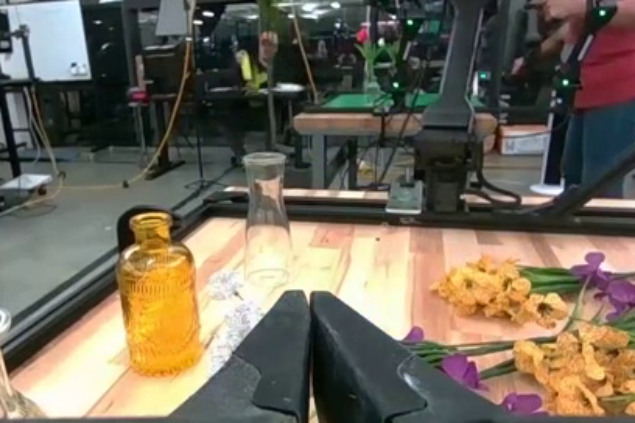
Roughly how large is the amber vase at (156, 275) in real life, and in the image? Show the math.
Real size ~ 13.3 cm
Opposite edges: (151, 213), (164, 374)
Size in the image = sqrt((164 - 151)**2 + (374 - 213)**2) = 162 px
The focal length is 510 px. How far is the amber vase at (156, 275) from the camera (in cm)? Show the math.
Distance = focal length * real size / size in the image = 510 * 13.3 / 162 = 41.9 cm
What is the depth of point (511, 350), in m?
0.422
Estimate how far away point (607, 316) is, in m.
0.459
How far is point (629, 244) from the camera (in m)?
0.635
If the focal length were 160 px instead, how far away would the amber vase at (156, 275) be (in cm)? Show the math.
Distance = focal length * real size / size in the image = 160 * 13.3 / 162 = 13.1 cm
